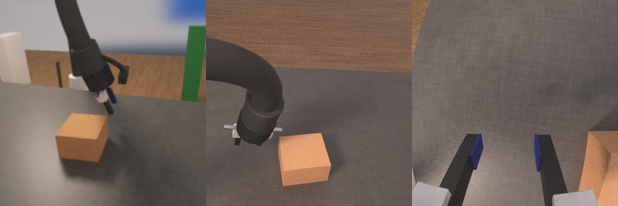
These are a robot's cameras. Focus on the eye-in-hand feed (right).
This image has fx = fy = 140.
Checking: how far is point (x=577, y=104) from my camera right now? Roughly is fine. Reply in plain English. Relative to the camera, point (x=577, y=104) sits at a depth of 15 centimetres.
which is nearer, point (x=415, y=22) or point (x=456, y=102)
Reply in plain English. Comparing point (x=415, y=22) with point (x=456, y=102), the nearer to the camera is point (x=456, y=102).
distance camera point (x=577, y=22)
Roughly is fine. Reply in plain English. From the lens, point (x=577, y=22) is about 14 centimetres away.
